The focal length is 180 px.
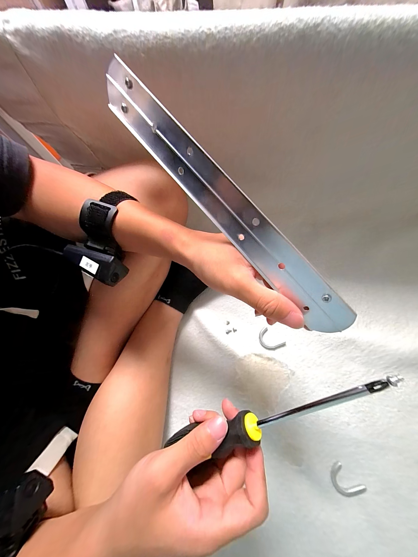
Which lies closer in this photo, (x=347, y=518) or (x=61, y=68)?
(x=61, y=68)

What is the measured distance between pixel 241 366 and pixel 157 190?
31.5 centimetres

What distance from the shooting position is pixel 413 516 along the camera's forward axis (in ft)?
0.86

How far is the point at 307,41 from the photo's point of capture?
179mm

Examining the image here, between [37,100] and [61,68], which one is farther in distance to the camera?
[37,100]

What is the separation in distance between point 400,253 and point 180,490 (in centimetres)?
50.3

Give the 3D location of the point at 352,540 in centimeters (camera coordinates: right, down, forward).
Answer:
(20.1, 36.7, 25.6)

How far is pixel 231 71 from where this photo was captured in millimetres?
193

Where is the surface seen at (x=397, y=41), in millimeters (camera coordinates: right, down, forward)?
(180, -226, 174)

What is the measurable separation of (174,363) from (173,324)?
7.5cm

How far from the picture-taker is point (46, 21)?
0.19m

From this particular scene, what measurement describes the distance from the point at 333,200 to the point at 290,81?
20.7cm

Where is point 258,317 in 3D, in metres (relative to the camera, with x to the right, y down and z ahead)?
(0.095, 0.076, 0.351)

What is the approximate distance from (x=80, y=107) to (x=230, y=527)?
45.4 cm

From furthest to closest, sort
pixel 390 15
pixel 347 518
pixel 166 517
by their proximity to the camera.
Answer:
pixel 347 518 > pixel 390 15 > pixel 166 517

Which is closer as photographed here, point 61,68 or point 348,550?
point 61,68

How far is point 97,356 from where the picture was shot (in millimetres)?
300

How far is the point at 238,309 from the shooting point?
35.8 centimetres

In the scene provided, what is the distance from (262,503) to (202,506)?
0.04m

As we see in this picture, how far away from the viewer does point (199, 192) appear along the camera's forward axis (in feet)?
0.49

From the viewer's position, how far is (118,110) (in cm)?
16.1

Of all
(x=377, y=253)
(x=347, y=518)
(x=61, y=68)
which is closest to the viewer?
(x=61, y=68)

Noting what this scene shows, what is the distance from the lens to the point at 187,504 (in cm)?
12.8
